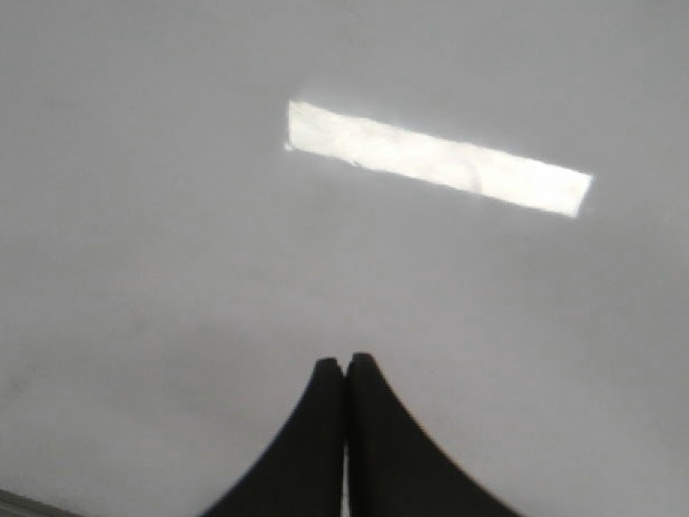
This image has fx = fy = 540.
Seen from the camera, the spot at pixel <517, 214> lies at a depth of twenty-two centimetres.
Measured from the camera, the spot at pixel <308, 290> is twenty-one centimetres away.
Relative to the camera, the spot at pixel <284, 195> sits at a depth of twenty-two centimetres.
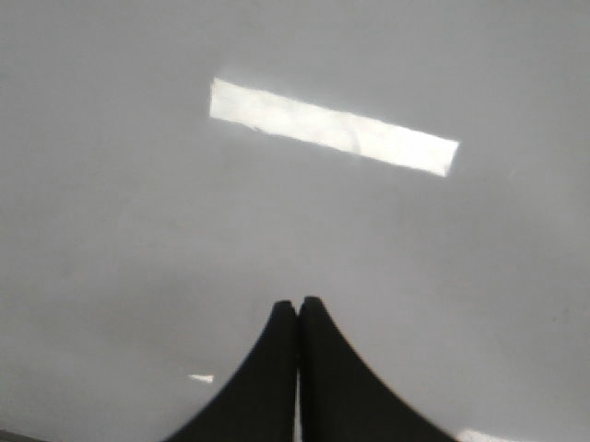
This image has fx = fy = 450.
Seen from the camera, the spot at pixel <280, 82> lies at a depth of twenty-three centimetres.
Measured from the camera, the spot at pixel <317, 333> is nine centimetres away.
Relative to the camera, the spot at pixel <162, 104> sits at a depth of twenty-two centimetres.
